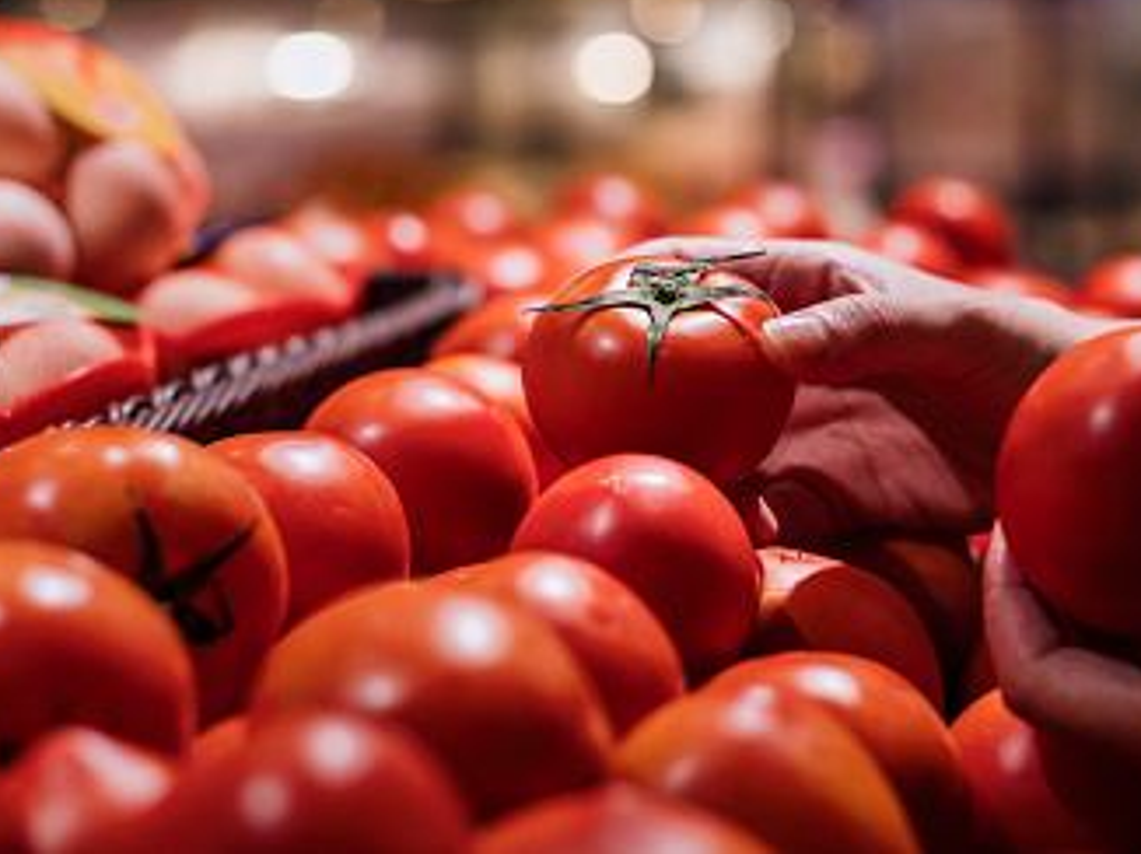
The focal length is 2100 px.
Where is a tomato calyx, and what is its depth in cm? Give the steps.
Location: (663, 295)
Edges: (530, 309), (761, 253)
Size in pixels = √((761 − 530)² + (309 − 253)²) = 238 px
Actual size ≈ 6.3 cm
Depth = focal length × actual size ÷ size in pixels = 2100 × 6.3 ÷ 238 = 55.6 cm
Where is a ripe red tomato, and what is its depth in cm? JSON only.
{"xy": [141, 533], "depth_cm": 44.6}
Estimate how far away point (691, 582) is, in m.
0.491
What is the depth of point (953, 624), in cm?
57.1
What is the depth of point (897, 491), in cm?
62.7
